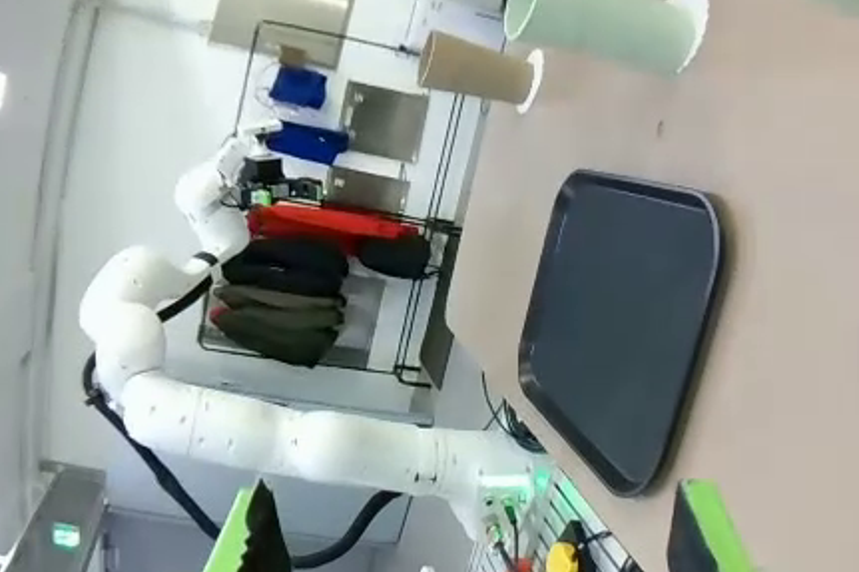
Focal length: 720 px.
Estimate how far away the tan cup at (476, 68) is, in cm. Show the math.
True span ≈ 7.2 cm
Endpoints: (468, 95), (484, 47)
Span in the image = √((484 − 468)² + (95 − 47)²) = 51 px
Distance = focal length × true span ÷ span in the image = 720 × 7.2 ÷ 51 = 101.6 cm
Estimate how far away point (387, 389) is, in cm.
454.3
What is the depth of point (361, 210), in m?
4.315
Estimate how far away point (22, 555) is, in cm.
351.5
